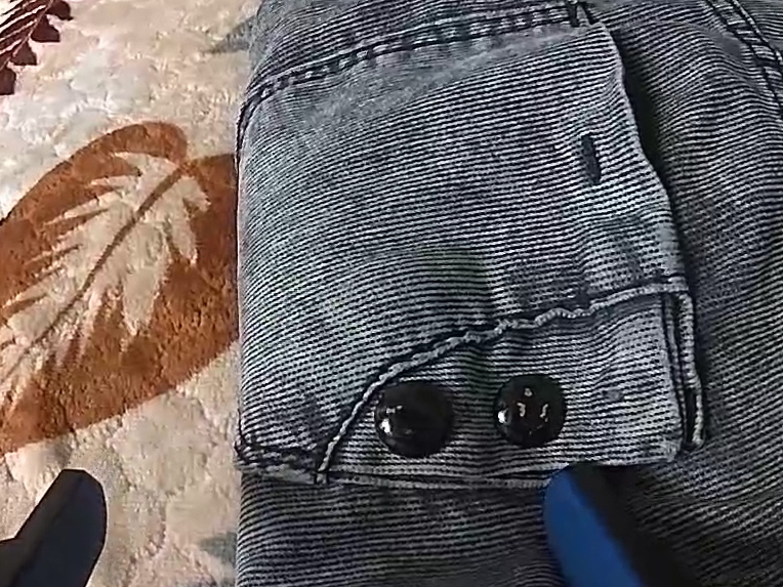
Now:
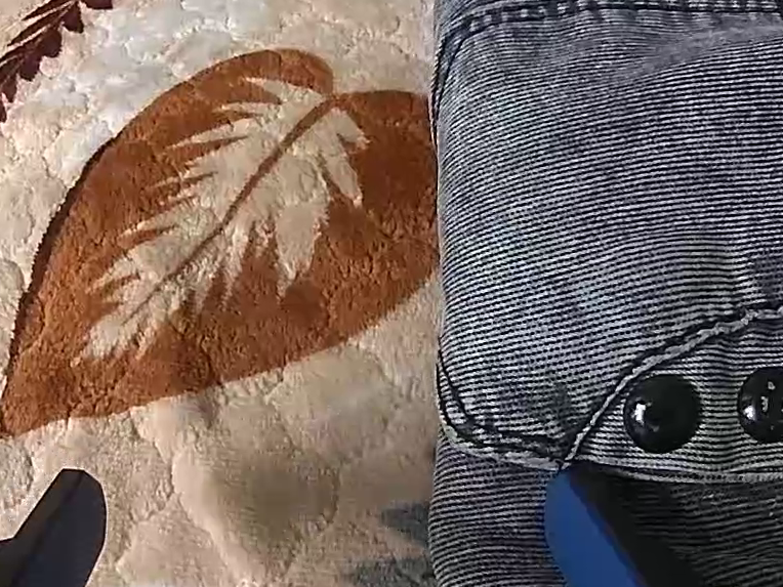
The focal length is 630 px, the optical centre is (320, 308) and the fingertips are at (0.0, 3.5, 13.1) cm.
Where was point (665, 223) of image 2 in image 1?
[413, 242]
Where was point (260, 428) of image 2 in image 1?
[102, 468]
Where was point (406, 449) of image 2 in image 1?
[221, 482]
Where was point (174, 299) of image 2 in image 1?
[39, 360]
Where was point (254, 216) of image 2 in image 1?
[107, 282]
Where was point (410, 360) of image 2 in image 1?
[227, 402]
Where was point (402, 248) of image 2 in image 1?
[228, 301]
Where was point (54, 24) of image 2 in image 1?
out of view
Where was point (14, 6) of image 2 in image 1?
out of view
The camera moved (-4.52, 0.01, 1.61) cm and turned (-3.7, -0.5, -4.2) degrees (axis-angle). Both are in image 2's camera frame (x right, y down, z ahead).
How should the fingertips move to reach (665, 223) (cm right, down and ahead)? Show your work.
In image 1: (413, 242)
Lens distortion: too large to triangulate
Depth: about 10.6 cm
Right of the camera: about 6.5 cm
Down from the camera: about -1.6 cm
From the fingertips = (right, down, depth) - fingertips = (6.5, -1.6, 10.6) - (0.0, 3.5, 13.1) = (6.5, -5.1, -2.5) cm
Is that point where the fingertips would close? no
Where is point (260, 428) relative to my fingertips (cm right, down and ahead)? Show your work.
In image 1: (102, 468)
Lens distortion: too large to triangulate
Depth: about 14.3 cm
Right of the camera = (x - centre x) * depth / focal length = (260 - 320) * 14.3 / 630 = -1.4 cm
Down from the camera = (y - centre y) * depth / focal length = (428 - 308) * 14.3 / 630 = 2.7 cm
From the fingertips = (right, down, depth) - fingertips = (-1.4, 2.7, 14.3) - (0.0, 3.5, 13.1) = (-1.4, -0.8, 1.2) cm
Is that point where the fingertips would close? maybe
